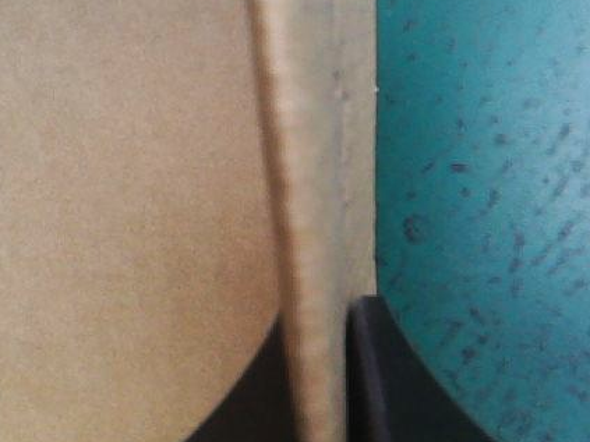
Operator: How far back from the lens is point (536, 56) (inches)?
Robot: Roughly 8.4 inches.
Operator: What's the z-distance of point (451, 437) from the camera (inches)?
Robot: Close to 3.1 inches.
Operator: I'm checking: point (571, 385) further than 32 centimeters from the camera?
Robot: no
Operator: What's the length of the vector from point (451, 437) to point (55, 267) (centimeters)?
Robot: Looks like 13.4 centimeters.
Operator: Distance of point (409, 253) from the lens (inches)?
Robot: About 8.7 inches from the camera.
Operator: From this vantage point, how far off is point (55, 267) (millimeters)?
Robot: About 185 millimeters from the camera.
